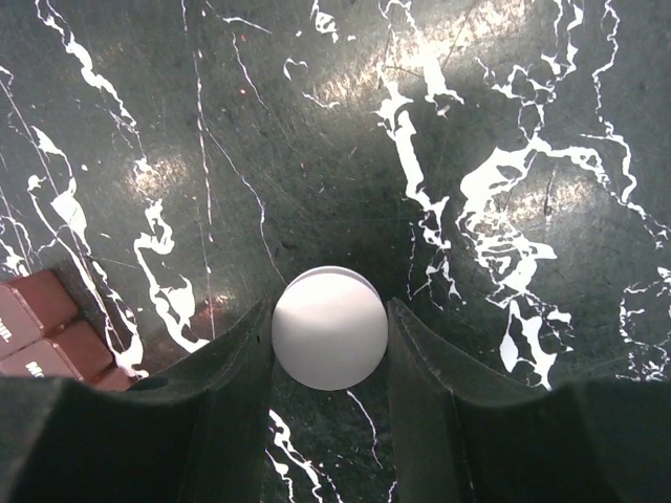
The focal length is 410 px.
What distance separates point <381, 133> from the camera? -> 14.0 cm
Determine whether the round white cap is positioned at a distance of less than 29 cm from the camera. True or false? Write "N/A" for anything that's not in the picture. -> True
What's the depth of point <541, 260> in this frame? -> 14.3 cm
